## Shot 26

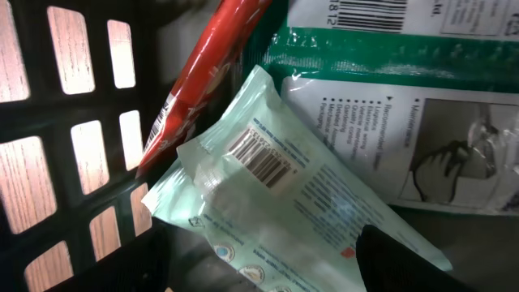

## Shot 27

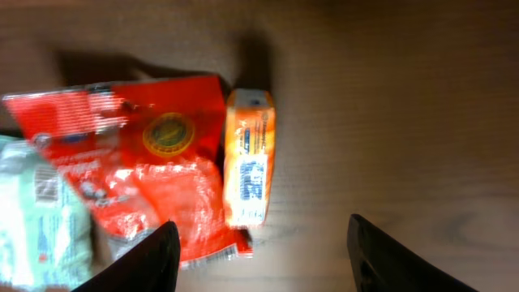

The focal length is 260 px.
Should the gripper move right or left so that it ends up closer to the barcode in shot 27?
left
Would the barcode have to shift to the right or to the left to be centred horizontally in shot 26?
left
